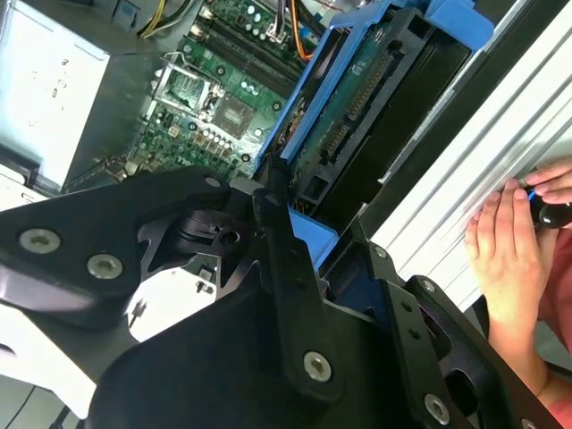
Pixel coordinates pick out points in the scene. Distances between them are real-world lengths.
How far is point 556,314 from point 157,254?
0.767 meters

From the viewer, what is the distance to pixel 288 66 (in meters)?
0.393

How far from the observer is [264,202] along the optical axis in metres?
0.111

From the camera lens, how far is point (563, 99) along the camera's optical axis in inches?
16.58

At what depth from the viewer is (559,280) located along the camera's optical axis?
62.3 centimetres

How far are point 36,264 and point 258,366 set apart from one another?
4.3 centimetres

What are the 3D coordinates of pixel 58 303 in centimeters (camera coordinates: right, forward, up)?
(-3.9, 6.1, -1.6)

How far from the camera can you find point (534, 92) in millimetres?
419

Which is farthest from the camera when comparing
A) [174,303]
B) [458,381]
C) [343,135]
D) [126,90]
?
[174,303]

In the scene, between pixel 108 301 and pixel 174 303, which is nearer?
pixel 108 301

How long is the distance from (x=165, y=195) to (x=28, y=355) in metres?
0.045

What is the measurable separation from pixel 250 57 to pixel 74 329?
1.251ft

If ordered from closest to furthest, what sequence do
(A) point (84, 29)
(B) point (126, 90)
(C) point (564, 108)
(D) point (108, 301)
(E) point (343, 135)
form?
(D) point (108, 301) → (E) point (343, 135) → (A) point (84, 29) → (B) point (126, 90) → (C) point (564, 108)

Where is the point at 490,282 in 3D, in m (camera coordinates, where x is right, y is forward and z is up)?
(0.286, 0.489, -0.097)

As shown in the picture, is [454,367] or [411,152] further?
[411,152]

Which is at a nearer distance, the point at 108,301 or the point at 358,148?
the point at 108,301

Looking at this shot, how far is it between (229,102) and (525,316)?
49.0cm

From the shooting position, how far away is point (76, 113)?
0.292 meters

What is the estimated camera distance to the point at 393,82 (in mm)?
113

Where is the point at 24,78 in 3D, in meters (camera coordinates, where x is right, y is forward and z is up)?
(-0.208, 0.281, 0.108)

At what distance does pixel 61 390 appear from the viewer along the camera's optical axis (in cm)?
6.3

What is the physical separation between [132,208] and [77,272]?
24mm

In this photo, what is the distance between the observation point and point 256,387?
6.2 cm
